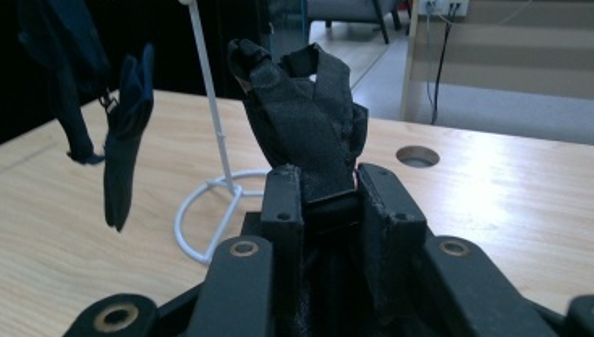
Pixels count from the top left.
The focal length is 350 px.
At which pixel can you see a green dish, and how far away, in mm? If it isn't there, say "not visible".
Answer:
not visible
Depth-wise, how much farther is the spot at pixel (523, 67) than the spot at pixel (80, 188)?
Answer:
854mm
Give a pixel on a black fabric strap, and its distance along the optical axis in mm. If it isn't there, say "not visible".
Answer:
(301, 117), 116mm
